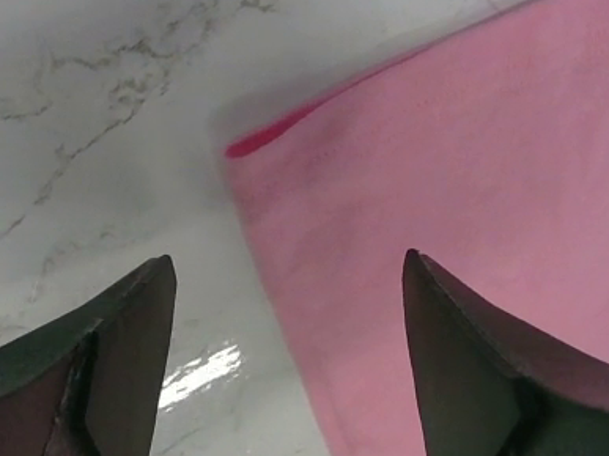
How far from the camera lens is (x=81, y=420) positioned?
8.5cm

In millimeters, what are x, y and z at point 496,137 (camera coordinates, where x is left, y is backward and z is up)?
(-62, -199, 29)

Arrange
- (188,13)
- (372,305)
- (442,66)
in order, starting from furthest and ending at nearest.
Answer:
(372,305) → (442,66) → (188,13)

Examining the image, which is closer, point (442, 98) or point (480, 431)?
point (480, 431)

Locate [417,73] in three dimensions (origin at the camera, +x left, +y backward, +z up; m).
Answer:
(-0.033, -0.177, 0.045)

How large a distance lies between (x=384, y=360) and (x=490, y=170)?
0.075m

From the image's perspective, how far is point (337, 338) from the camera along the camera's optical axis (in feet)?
0.671

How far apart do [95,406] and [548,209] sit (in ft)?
0.589

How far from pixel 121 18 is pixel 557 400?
0.120 m

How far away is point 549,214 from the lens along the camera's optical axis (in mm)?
224

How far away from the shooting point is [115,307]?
0.107 meters

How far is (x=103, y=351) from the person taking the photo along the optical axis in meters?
0.094

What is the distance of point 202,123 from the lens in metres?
0.156

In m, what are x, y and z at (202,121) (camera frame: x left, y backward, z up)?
(0.026, -0.156, 0.027)

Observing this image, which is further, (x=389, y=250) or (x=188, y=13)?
(x=389, y=250)

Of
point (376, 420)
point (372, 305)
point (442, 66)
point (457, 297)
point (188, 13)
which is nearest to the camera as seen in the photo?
point (457, 297)

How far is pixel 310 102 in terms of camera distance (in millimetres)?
167

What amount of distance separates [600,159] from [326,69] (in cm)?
11.9

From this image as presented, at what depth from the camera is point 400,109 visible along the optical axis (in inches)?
7.04

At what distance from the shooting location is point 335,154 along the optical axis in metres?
0.176

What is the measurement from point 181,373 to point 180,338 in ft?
0.040

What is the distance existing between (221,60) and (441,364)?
0.089 m

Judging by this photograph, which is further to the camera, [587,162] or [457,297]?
[587,162]
